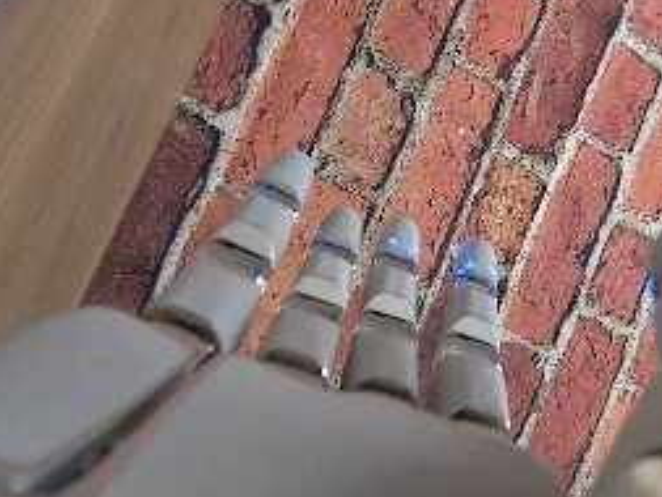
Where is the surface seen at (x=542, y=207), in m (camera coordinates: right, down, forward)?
(0.198, -0.035, 0.510)

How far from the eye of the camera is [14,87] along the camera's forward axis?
0.30 m

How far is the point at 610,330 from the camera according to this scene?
51.0cm

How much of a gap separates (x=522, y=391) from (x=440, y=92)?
26.2cm

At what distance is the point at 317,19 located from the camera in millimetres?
515

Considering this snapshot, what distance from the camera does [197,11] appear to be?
45.7 centimetres

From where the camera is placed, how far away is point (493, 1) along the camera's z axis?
509 mm

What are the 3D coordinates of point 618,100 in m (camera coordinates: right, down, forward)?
(0.274, -0.130, 0.508)

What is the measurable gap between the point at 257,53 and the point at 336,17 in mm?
73

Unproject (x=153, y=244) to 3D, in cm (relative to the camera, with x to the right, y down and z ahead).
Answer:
(-13.5, -0.2, 51.3)

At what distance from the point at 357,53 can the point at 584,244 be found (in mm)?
262

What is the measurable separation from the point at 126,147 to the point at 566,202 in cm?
36.3

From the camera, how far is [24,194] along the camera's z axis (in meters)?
0.35

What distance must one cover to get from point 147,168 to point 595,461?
1.517 ft

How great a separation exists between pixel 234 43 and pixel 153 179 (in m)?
0.12

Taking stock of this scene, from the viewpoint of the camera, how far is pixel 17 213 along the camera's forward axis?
1.149 ft

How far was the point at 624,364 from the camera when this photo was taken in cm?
51.0

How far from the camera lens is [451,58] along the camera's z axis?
20.12 inches
